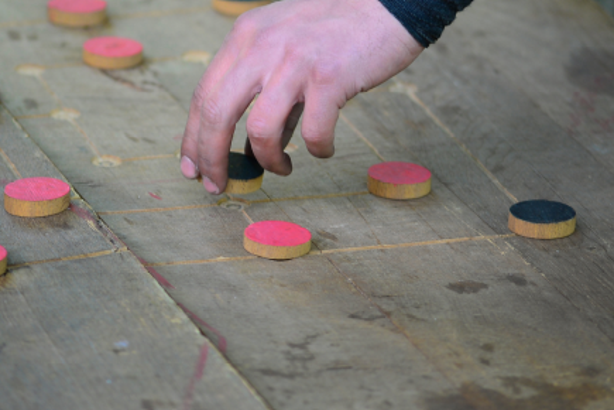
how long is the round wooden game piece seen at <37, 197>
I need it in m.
0.040 meters
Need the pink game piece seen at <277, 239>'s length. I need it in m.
0.040 meters
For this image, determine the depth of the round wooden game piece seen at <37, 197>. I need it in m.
1.145 meters
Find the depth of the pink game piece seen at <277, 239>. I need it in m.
1.126 meters
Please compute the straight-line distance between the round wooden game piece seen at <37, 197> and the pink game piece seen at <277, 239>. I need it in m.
0.148 meters
